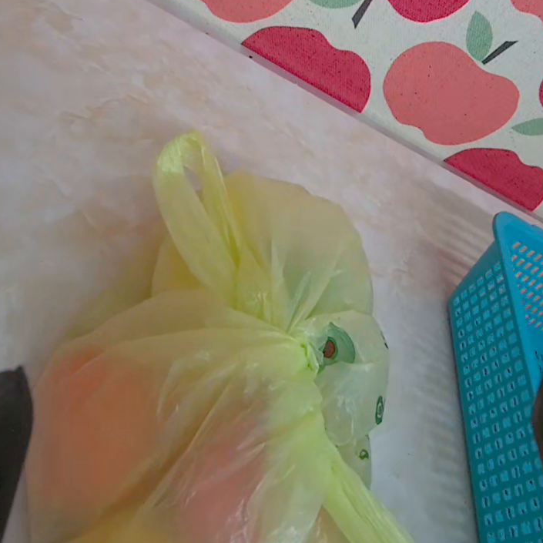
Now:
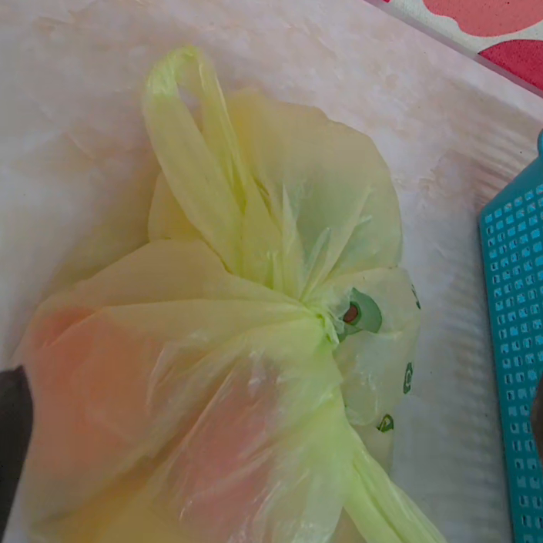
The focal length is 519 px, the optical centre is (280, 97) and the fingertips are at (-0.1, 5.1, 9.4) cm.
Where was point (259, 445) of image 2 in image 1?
[253, 440]
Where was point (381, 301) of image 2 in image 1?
[355, 336]
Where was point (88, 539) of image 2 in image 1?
out of view
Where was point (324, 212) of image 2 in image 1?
[306, 259]
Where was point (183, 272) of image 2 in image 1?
[186, 310]
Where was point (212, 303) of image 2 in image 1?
[212, 331]
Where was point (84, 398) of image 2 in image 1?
[98, 419]
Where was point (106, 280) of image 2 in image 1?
[116, 324]
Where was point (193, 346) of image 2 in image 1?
[197, 364]
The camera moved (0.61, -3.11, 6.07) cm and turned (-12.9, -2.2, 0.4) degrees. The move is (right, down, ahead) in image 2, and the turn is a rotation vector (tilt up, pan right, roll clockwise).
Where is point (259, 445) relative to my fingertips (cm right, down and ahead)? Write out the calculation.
Same point in image 1: (253, 440)
Lens distortion: small
With the camera's turn undone = (253, 440) rotated by (12.9, 2.2, -0.4) degrees = (277, 291)
Parallax in y = 291 - 445 = -154 px
Pixels from centre = 291 - 97 = 194 px
Depth = (focal length * move down - pixels from centre * move ahead) / parallax = (519 * (-3.11) - 194 * 6.07) / (-154) = (-1614.09 - 1177.58) / (-154) = -2791.67 / (-154) = 18.1 cm
Right of the camera ~ -0.7 cm
Down from the camera ~ 11.4 cm
From the fingertips = (right, down, depth) - fingertips = (-0.7, 11.4, 18.1) - (-0.1, 5.1, 9.4) = (-0.6, 6.3, 8.7) cm
Is that point where the fingertips would close? no
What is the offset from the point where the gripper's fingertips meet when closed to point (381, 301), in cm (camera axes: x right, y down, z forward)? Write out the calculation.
Same point in image 1: (355, 336)
Lens distortion: small
With the camera's turn undone = (355, 336) rotated by (12.9, 2.2, -0.4) degrees = (371, 206)
Parallax in y = 206 - 301 = -95 px
Pixels from centre = 206 - 97 = 109 px
Depth = (focal length * move down - pixels from centre * move ahead) / parallax = (519 * (-3.11) - 109 * 6.07) / (-95) = (-1614.09 - 661.63) / (-95) = -2275.72 / (-95) = 24.0 cm
Right of the camera ~ 4.7 cm
Down from the camera ~ 8.8 cm
From the fingertips = (right, down, depth) - fingertips = (4.7, 8.8, 24.0) - (-0.1, 5.1, 9.4) = (4.8, 3.7, 14.6) cm
Is that point where the fingertips would close? no
